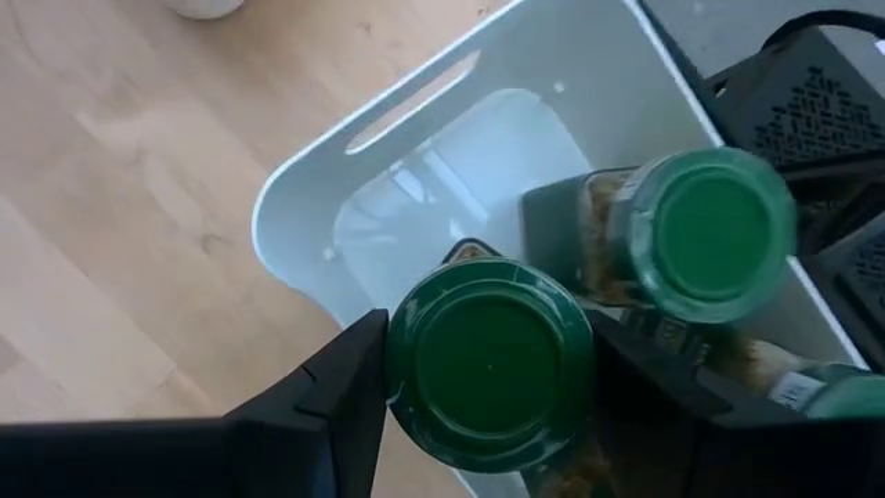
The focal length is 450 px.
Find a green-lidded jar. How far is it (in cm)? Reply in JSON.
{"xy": [492, 361], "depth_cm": 8.7}
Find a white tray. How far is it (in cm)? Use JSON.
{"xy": [414, 152], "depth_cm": 20.8}
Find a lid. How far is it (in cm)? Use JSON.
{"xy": [414, 345], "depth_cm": 8.6}
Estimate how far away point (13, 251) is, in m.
0.202
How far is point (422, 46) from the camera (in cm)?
21.1
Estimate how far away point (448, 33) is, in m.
0.212
